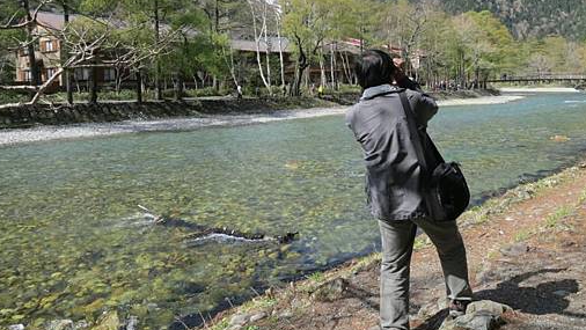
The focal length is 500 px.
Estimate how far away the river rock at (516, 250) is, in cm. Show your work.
Edges: (501, 252), (529, 247)
Actual size ≈ 31.9 cm
Size in pixels = √((529 − 501)² + (252 − 247)²) = 28 px
Depth = focal length × actual size / size in pixels = 500 × 31.9 / 28 = 569.6 cm
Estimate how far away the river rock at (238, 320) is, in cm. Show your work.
Edges: (229, 320), (249, 318)
Actual size ≈ 19.6 cm
Size in pixels = √((249 − 229)² + (320 − 318)²) = 20 px
Depth = focal length × actual size / size in pixels = 500 × 19.6 / 20 = 490.0 cm
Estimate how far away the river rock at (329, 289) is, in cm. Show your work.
Edges: (311, 297), (349, 284)
Actual size ≈ 39.1 cm
Size in pixels = √((349 − 311)² + (297 − 284)²) = 40 px
Depth = focal length × actual size / size in pixels = 500 × 39.1 / 40 = 488.8 cm
